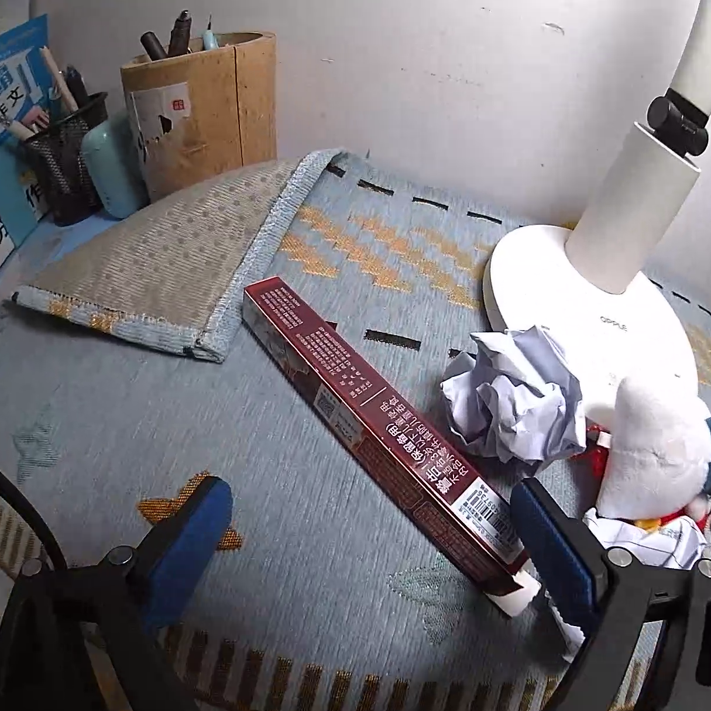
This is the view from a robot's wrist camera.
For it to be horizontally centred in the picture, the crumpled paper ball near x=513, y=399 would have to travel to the left.
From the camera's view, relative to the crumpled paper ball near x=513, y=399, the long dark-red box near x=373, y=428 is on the left.
